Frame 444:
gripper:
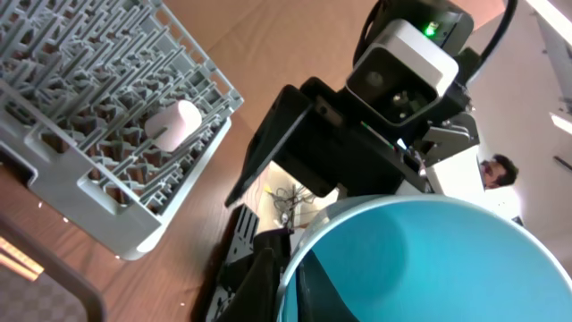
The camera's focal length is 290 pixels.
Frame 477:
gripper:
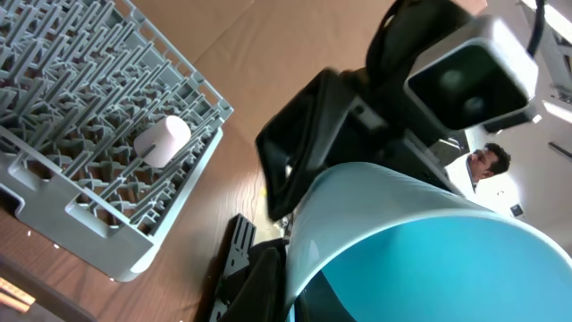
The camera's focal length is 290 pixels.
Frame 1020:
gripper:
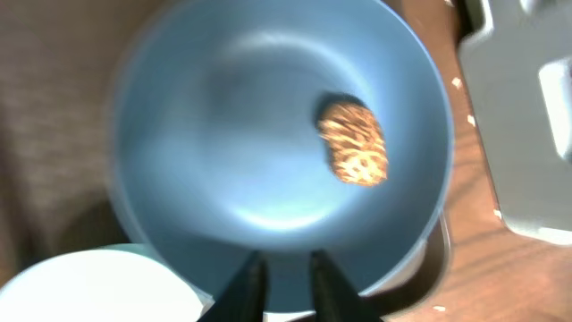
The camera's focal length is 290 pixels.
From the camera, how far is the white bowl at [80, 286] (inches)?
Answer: About 6.6 in.
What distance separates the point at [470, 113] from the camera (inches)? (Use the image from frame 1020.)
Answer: 9.3 in.
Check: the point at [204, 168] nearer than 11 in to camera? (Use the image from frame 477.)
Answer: no
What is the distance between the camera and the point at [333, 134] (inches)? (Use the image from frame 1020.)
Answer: Approximately 7.8 in.
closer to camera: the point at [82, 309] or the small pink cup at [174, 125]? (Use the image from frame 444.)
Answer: That would be the point at [82, 309].
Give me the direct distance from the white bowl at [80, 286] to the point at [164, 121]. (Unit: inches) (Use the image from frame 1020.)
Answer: I get 4.3 in.
